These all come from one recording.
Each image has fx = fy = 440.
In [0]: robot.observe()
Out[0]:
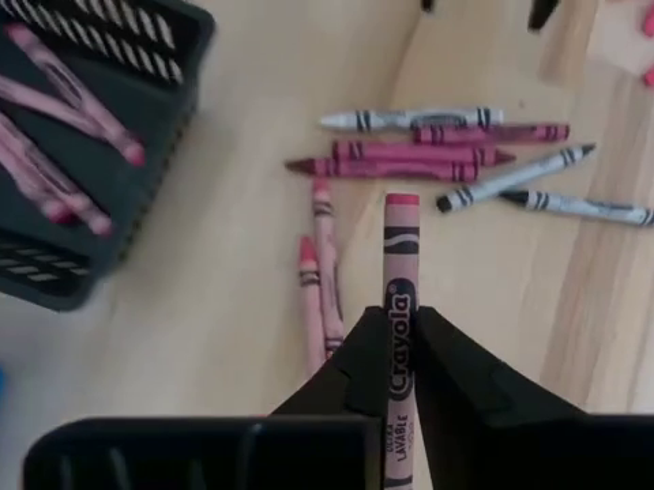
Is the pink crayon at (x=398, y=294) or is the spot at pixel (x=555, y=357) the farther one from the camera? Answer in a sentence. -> Out of the pink crayon at (x=398, y=294) and the spot at pixel (x=555, y=357), the one further from the camera is the spot at pixel (x=555, y=357).
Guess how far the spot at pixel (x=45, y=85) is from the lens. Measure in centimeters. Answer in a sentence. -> In camera coordinates, the spot at pixel (x=45, y=85) has a depth of 20.3cm.
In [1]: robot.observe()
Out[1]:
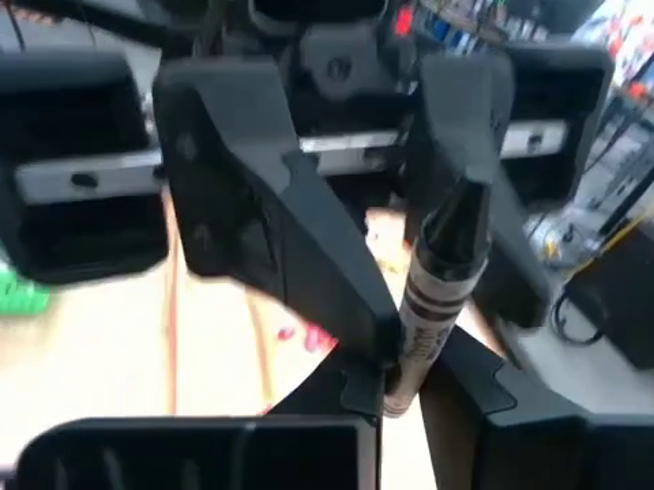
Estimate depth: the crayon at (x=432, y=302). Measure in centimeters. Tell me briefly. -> The crayon at (x=432, y=302) sits 6.7cm from the camera.
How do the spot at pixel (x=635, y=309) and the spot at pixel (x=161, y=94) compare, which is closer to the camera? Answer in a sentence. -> Comparing the spot at pixel (x=635, y=309) with the spot at pixel (x=161, y=94), the nearer to the camera is the spot at pixel (x=161, y=94).
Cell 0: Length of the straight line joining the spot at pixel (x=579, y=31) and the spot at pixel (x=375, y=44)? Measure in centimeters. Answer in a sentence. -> The actual distance between the spot at pixel (x=579, y=31) and the spot at pixel (x=375, y=44) is close to 11.6cm.
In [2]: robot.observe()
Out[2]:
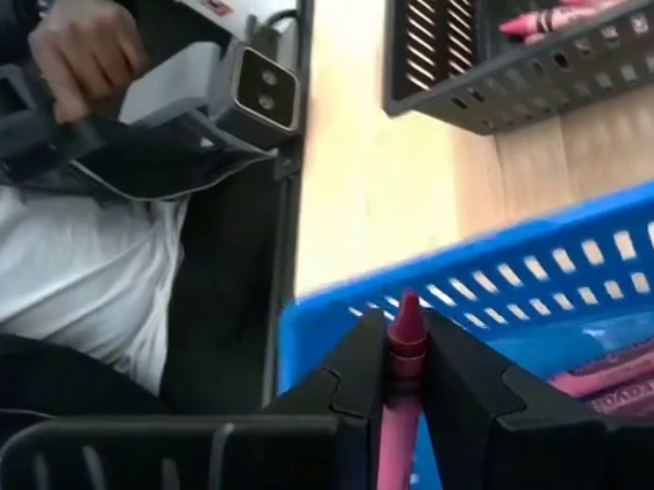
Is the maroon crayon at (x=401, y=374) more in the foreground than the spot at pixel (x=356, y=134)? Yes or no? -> Yes
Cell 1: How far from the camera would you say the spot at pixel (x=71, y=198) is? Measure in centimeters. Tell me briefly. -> The depth of the spot at pixel (x=71, y=198) is 12.7cm.
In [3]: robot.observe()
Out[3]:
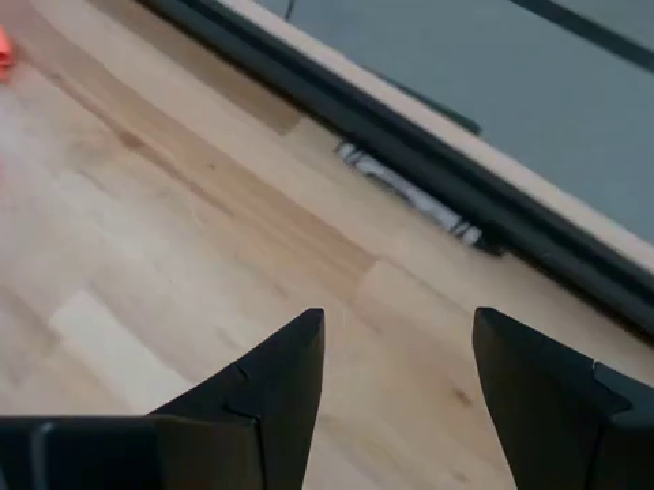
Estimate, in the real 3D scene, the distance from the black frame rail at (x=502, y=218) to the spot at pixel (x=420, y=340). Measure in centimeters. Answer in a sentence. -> The black frame rail at (x=502, y=218) and the spot at pixel (x=420, y=340) are 6.2cm apart.
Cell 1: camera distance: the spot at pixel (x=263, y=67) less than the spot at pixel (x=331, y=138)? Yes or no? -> Yes
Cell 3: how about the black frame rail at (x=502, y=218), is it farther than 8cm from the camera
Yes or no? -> Yes
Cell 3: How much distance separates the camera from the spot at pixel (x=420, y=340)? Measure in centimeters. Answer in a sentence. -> The distance between the lens and the spot at pixel (x=420, y=340) is 18.5cm.
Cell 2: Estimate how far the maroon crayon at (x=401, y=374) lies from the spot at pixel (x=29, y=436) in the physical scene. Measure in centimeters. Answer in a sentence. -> Going straight from the spot at pixel (x=29, y=436) to the maroon crayon at (x=401, y=374) covers 6.6cm.
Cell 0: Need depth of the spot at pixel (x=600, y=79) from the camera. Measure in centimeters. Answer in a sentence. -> Relative to the camera, the spot at pixel (x=600, y=79) sits at a depth of 22.8cm.
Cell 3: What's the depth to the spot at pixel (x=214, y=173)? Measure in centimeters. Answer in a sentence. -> From the lens, the spot at pixel (x=214, y=173) is about 22.5cm away.
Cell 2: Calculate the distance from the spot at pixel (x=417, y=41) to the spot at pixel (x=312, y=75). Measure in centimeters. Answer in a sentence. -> The direct distance between the spot at pixel (x=417, y=41) and the spot at pixel (x=312, y=75) works out to 13.2cm.
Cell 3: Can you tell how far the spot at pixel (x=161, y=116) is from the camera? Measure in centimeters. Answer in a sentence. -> The distance from the camera to the spot at pixel (x=161, y=116) is 24.0cm.
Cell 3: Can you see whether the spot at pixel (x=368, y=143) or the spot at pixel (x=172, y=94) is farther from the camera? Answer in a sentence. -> Of the spot at pixel (x=368, y=143) and the spot at pixel (x=172, y=94), the one farther from the camera is the spot at pixel (x=172, y=94).
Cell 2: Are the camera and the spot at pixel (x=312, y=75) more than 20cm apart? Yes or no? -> Yes
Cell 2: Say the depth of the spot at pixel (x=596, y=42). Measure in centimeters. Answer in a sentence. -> Looking through the camera, the spot at pixel (x=596, y=42) is about 11.5cm away.
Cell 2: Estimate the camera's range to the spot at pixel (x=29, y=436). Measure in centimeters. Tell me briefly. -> The spot at pixel (x=29, y=436) is at a depth of 3.7cm.
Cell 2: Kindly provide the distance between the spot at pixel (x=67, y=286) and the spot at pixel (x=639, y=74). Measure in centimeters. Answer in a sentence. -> In the real scene, the spot at pixel (x=67, y=286) and the spot at pixel (x=639, y=74) are separated by 40.4cm, point to point.
